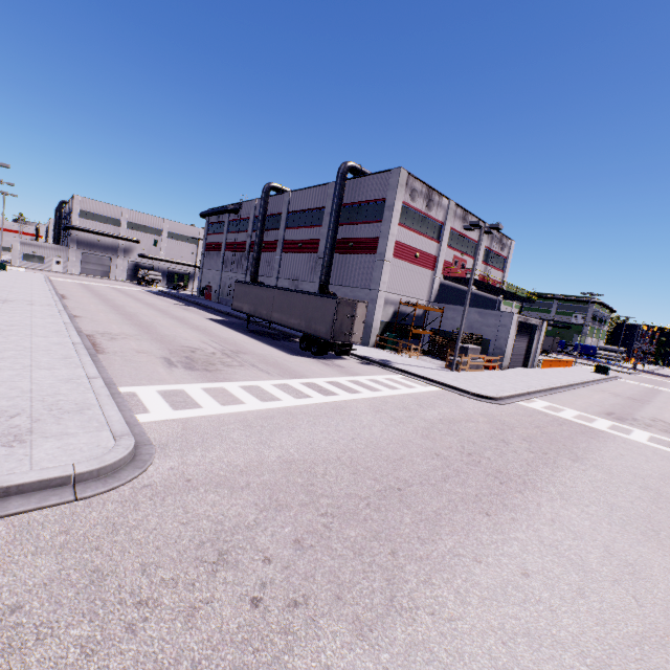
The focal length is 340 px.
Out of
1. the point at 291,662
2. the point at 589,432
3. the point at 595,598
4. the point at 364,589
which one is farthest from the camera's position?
the point at 589,432

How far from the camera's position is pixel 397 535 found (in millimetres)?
5742

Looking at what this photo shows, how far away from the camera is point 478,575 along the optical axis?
5152 millimetres

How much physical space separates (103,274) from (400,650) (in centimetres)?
8396

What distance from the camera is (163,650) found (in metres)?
3.40

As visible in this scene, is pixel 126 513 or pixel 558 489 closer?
pixel 126 513

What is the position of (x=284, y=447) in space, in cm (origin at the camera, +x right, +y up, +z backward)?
(-125, -278, -827)

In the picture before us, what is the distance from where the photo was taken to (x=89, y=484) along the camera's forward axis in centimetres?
561

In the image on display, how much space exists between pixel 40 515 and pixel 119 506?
0.98m

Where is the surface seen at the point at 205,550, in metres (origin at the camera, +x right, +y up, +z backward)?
(-1.83, -3.05, -4.75)

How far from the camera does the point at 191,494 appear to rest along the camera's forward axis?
589 centimetres

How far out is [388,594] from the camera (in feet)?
14.9

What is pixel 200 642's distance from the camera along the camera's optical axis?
11.6 feet

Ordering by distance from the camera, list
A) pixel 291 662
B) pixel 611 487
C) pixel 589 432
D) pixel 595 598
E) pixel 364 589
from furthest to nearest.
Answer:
pixel 589 432 → pixel 611 487 → pixel 595 598 → pixel 364 589 → pixel 291 662

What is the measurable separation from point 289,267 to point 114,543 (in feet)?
116

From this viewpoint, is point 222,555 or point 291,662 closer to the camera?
point 291,662

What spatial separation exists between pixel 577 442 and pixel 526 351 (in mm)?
22449

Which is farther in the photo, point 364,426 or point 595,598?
point 364,426

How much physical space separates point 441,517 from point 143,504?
17.5 feet

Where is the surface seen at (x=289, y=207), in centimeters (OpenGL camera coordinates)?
(-530, 1481, -3900)

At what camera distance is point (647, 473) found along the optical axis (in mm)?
10695

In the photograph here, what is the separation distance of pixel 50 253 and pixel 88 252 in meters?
5.89

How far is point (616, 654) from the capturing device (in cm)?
421
